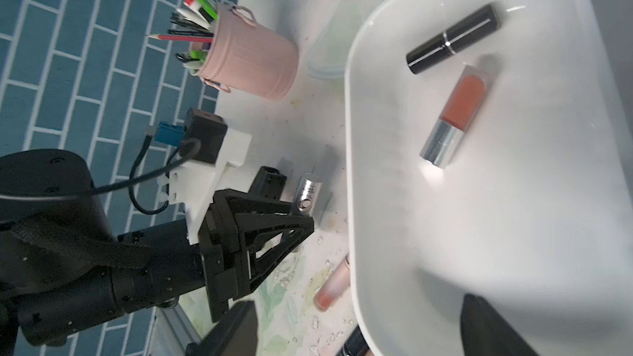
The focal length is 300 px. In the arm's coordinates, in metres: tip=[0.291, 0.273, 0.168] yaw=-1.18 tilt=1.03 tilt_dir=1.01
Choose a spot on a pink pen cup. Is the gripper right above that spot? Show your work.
Pink pen cup: at (253, 59)
Where the gripper would land: (515, 276)
Offset right in the image ≈ -0.260 m
Offset up in the image ≈ 0.232 m
Image right, in the arm's axes = (cos(yaw), sin(yaw)) = (cos(-1.18), sin(-1.18)) = (0.381, -0.925)
Image up, in the arm's axes = (-sin(yaw), cos(yaw)) = (0.925, 0.381)
Move = offset right × image right + offset up × image up = -0.260 × (0.381, -0.925) + 0.232 × (0.925, 0.381) = (0.116, 0.329) m
Goal = tip + move = (0.291, 0.273) + (0.116, 0.329) = (0.407, 0.602) m
Length of the move = √(0.116² + 0.329²) = 0.349 m
Lined up (within 0.02 m)? 0.349 ≥ 0.02, so no
